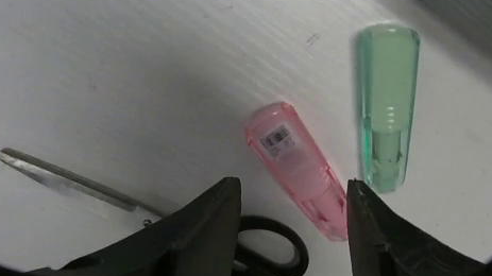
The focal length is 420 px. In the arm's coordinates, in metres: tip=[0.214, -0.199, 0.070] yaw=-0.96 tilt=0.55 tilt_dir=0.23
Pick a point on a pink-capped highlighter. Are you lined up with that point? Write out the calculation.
Pink-capped highlighter: pixel (277, 134)
Going straight down, the gripper lands at: (272, 139)
Error right in the image ≈ 0.003 m
Error up in the image ≈ 0.002 m
Image right, in the arm's axes = (cos(yaw), sin(yaw)) = (cos(-0.96), sin(-0.96)) = (0.574, -0.819)
Image up, in the arm's axes = (-sin(yaw), cos(yaw)) = (0.819, 0.574)
Move = error right · image right + error up · image up = 0.003 · (0.574, -0.819) + 0.002 · (0.819, 0.574) = (0.003, -0.001) m
Target = tip + move = (0.214, -0.199) + (0.003, -0.001) = (0.217, -0.200) m
Length of the move = √(0.003² + (-0.001)²) = 0.003 m
Lined up (within 0.02 m)? 0.003 < 0.02, so yes
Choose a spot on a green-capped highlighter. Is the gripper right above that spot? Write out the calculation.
Green-capped highlighter: pixel (389, 47)
Going straight down, the gripper lands at: (272, 139)
Error right in the image ≈ 0.053 m
Error up in the image ≈ 0.041 m
Image right, in the arm's axes = (cos(yaw), sin(yaw)) = (cos(-0.96), sin(-0.96)) = (0.574, -0.819)
Image up, in the arm's axes = (-sin(yaw), cos(yaw)) = (0.819, 0.574)
Move = error right · image right + error up · image up = 0.053 · (0.574, -0.819) + 0.041 · (0.819, 0.574) = (0.064, -0.020) m
Target = tip + move = (0.214, -0.199) + (0.064, -0.020) = (0.278, -0.219) m
Length of the move = √(0.064² + (-0.020)²) = 0.067 m
Lined up (within 0.02 m)? 0.067 ≥ 0.02, so no
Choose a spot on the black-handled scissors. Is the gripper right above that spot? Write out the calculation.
Black-handled scissors: pixel (256, 272)
Going straight down, the gripper lands at: (272, 139)
Error right in the image ≈ -0.010 m
Error up in the image ≈ -0.079 m
Image right, in the arm's axes = (cos(yaw), sin(yaw)) = (cos(-0.96), sin(-0.96)) = (0.574, -0.819)
Image up, in the arm's axes = (-sin(yaw), cos(yaw)) = (0.819, 0.574)
Move = error right · image right + error up · image up = -0.010 · (0.574, -0.819) + (-0.079) · (0.819, 0.574) = (-0.070, -0.037) m
Target = tip + move = (0.214, -0.199) + (-0.070, -0.037) = (0.144, -0.236) m
Length of the move = √((-0.070)² + (-0.037)²) = 0.079 m
Lined up (within 0.02 m)? 0.079 ≥ 0.02, so no
